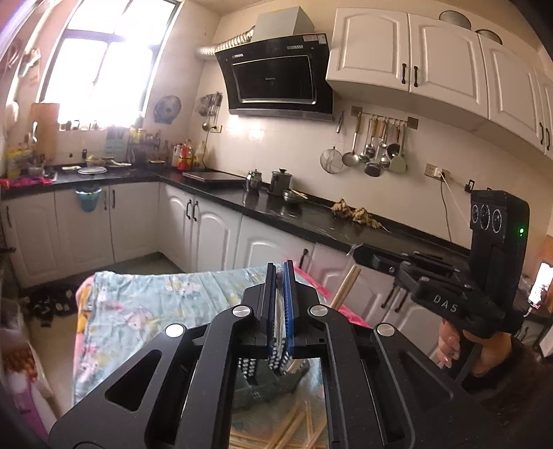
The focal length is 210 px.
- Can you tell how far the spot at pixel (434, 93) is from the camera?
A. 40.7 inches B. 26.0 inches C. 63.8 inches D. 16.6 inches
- B. 26.0 inches
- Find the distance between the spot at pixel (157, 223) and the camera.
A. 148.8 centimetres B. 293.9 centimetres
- A. 148.8 centimetres
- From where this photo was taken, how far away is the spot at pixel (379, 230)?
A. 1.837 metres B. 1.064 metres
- B. 1.064 metres
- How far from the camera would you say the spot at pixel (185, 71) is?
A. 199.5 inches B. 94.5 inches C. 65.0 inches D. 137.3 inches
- C. 65.0 inches
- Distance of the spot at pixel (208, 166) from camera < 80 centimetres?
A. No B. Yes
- A. No
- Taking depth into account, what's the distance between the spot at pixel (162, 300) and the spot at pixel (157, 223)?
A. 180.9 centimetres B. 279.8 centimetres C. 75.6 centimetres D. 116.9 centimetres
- D. 116.9 centimetres
